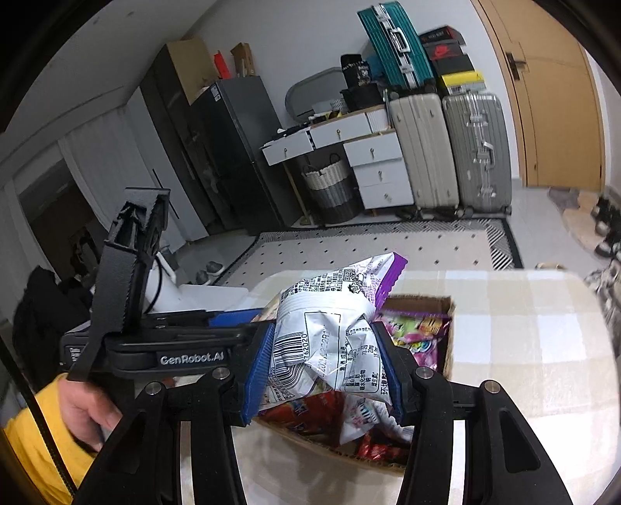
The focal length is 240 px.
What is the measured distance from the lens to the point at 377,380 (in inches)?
3.27

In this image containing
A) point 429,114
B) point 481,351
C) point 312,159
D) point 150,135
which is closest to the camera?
point 481,351

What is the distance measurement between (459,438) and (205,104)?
93.69 inches

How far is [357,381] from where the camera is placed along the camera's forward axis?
8.8 cm

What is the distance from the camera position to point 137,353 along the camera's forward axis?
0.086 meters

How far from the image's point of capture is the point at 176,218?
2889mm

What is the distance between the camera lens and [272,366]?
95 millimetres

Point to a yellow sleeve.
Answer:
(63, 438)

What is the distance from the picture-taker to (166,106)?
172.4 cm

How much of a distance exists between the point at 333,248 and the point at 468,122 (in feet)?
3.784

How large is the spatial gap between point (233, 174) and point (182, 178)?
0.984 metres

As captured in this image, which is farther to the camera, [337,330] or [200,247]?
[200,247]

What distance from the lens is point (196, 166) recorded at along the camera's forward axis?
7.027 ft

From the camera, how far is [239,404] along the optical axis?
0.062 m

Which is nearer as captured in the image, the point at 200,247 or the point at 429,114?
the point at 429,114

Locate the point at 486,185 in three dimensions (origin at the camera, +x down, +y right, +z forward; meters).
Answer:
(-0.496, 0.988, 1.106)

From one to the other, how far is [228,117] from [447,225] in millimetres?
1798

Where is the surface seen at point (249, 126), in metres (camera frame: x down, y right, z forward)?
(-1.173, -0.592, 1.644)
